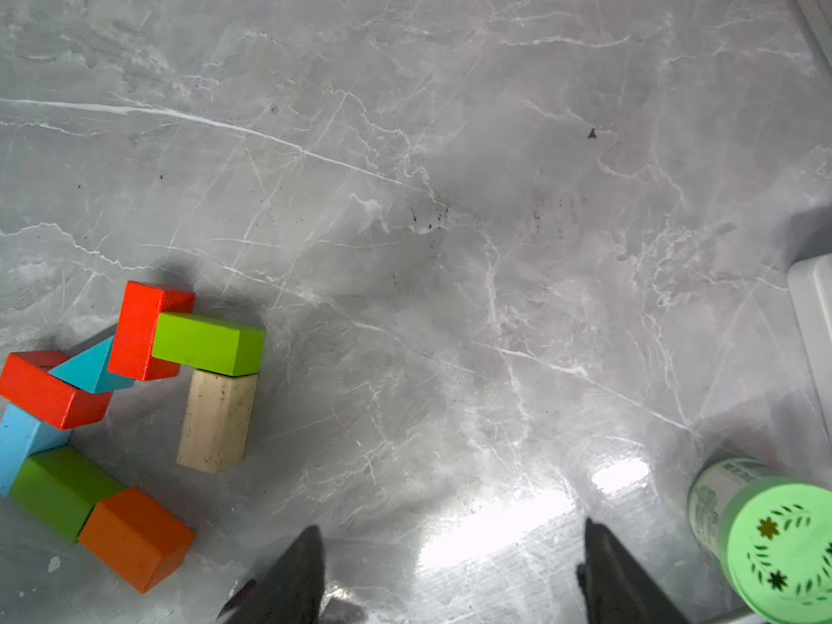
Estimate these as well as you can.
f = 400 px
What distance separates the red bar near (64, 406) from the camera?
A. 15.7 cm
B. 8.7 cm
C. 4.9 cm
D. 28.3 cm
D
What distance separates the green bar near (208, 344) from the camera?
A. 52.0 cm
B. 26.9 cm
B
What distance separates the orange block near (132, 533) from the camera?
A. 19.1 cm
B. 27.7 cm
B
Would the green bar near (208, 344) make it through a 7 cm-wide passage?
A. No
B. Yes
B
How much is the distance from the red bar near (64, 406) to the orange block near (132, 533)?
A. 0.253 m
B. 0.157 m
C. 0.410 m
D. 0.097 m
D
